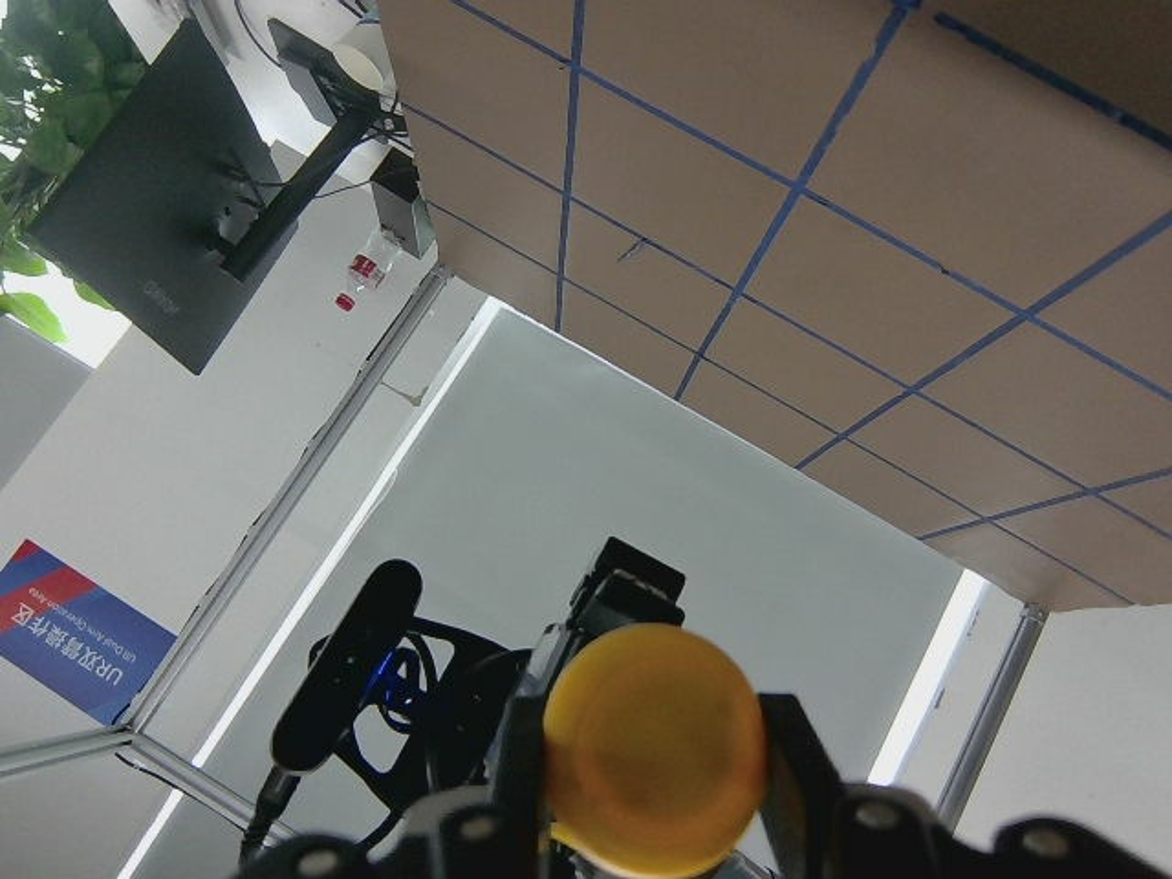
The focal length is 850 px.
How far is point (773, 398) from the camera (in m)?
1.263
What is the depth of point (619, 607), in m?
0.244
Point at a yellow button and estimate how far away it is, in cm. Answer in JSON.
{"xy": [652, 715], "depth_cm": 13.7}
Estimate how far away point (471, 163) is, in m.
1.100
